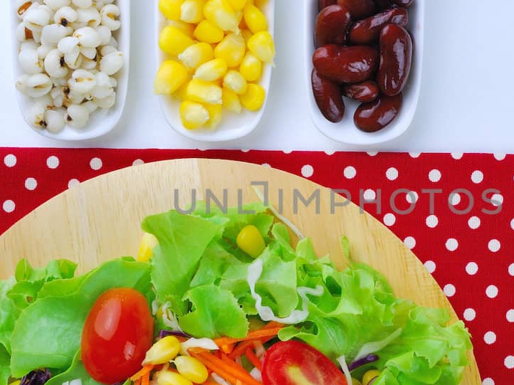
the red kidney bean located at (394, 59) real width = 1 cm.
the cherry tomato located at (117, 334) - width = 2 cm.
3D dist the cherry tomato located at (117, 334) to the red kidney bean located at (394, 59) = 13 cm.
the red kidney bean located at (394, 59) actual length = 2 cm.
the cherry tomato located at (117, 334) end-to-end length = 3 cm.
